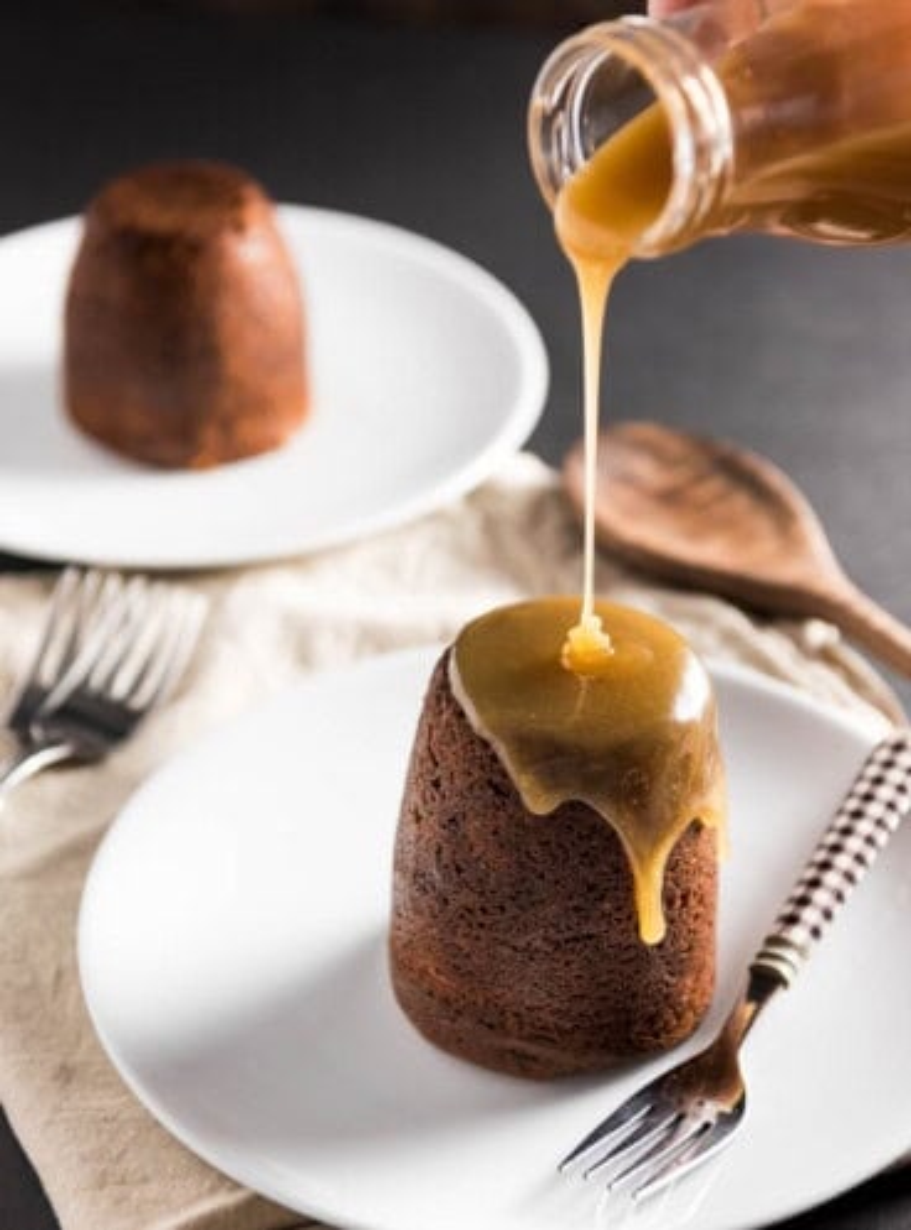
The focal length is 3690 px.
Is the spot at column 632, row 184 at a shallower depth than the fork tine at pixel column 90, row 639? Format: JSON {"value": true}
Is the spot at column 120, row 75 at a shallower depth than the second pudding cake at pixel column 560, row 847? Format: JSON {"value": false}
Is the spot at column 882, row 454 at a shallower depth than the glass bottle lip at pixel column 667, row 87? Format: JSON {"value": false}
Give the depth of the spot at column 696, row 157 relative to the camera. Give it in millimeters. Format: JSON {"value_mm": 619}
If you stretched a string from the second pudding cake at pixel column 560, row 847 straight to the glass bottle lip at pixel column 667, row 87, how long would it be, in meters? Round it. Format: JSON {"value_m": 0.14}
